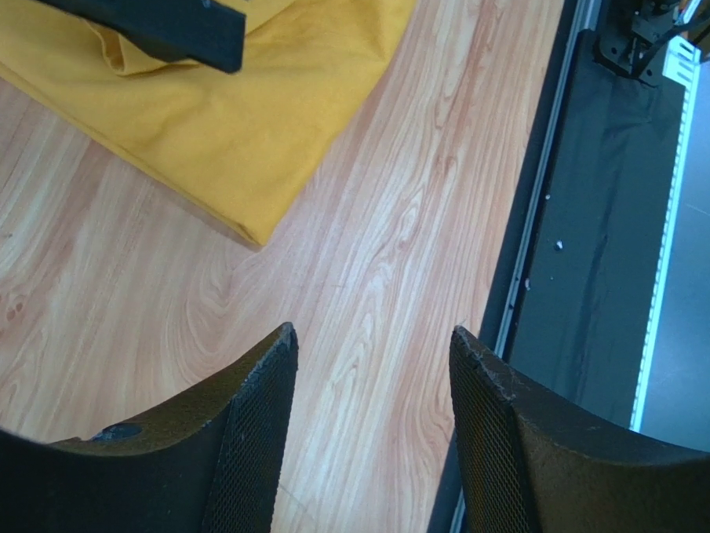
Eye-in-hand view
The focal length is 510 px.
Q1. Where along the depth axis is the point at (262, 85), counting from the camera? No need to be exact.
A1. 319 mm

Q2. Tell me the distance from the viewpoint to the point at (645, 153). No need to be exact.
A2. 424 mm

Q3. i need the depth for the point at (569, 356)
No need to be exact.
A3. 374 mm

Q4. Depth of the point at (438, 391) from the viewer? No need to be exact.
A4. 341 mm

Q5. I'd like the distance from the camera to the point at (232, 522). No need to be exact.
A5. 84 mm

